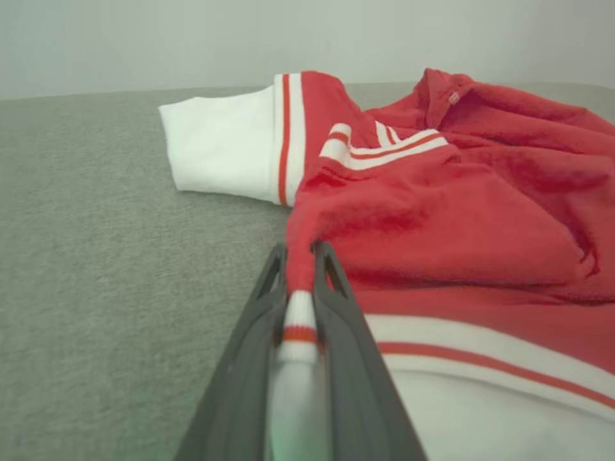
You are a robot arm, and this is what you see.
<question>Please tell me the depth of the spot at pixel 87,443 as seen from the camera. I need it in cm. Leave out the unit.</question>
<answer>9.0</answer>
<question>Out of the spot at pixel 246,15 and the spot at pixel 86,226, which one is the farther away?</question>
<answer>spot at pixel 246,15</answer>
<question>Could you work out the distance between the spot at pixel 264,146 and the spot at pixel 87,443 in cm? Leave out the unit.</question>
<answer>14.0</answer>
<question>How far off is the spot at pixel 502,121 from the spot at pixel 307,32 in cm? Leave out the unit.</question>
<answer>33.2</answer>
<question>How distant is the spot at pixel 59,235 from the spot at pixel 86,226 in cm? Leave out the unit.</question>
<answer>1.2</answer>
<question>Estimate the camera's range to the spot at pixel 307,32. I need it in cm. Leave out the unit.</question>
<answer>43.5</answer>
